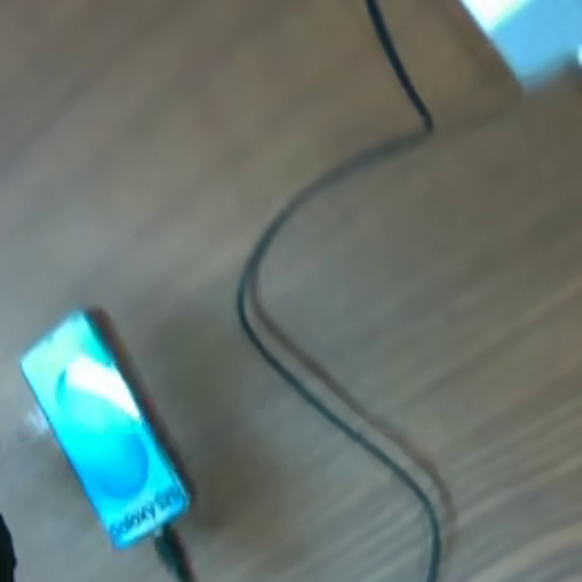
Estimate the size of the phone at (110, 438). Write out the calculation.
Actual size ≈ 14.2 cm
Opposite edges: (56, 330), (156, 527)
Size in the image = √((156 - 56)² + (527 - 330)²) = 221 px
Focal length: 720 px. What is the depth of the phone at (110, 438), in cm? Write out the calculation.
Depth = focal length · actual size / size in the image = 720 · 14.2 / 221 = 46.3 cm
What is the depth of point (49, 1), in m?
0.471
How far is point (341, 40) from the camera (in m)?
0.403
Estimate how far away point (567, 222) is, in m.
0.366
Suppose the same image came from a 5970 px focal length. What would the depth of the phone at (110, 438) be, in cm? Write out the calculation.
Depth = focal length · actual size / size in the image = 5970 · 14.2 / 221 = 383.6 cm
